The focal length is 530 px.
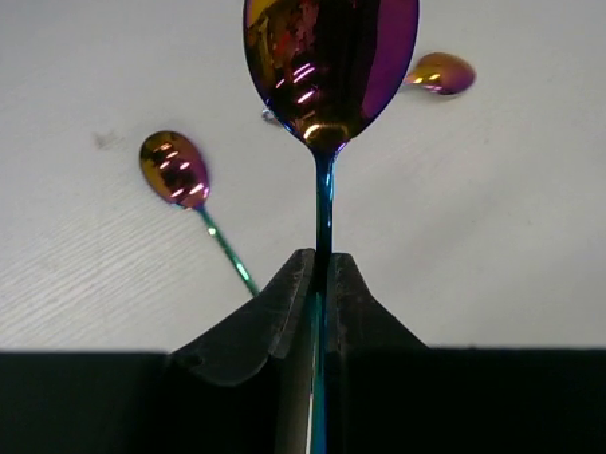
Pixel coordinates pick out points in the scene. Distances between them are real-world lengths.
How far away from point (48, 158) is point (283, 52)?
0.293m

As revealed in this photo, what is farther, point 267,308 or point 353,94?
point 353,94

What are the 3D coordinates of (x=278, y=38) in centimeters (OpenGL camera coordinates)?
(-0.5, 4.2, -11.5)

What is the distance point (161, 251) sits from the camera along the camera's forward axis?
13.97 inches

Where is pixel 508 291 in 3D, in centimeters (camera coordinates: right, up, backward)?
(14.7, -4.6, -36.5)

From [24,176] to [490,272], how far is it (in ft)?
1.061

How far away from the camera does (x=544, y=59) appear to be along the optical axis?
395mm

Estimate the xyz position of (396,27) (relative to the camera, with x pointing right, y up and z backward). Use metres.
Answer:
(0.020, 0.043, -0.110)

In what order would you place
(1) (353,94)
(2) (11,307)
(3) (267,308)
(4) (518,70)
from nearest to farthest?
(3) (267,308), (1) (353,94), (2) (11,307), (4) (518,70)

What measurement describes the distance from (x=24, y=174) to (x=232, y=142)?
0.450ft

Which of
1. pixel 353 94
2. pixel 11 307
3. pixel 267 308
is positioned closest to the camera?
pixel 267 308

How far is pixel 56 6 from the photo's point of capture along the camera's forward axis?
0.376 m

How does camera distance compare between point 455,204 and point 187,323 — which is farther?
point 455,204

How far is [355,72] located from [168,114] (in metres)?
0.275

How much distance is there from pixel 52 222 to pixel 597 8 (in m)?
0.445

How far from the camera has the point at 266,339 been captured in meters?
0.086

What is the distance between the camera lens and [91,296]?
0.348m

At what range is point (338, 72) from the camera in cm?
11.9

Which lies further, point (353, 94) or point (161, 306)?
point (161, 306)

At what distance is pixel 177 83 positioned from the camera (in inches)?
14.67

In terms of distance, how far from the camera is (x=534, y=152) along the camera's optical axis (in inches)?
15.05

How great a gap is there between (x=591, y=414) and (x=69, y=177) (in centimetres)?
37.3

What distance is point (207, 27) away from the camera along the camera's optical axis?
0.380m
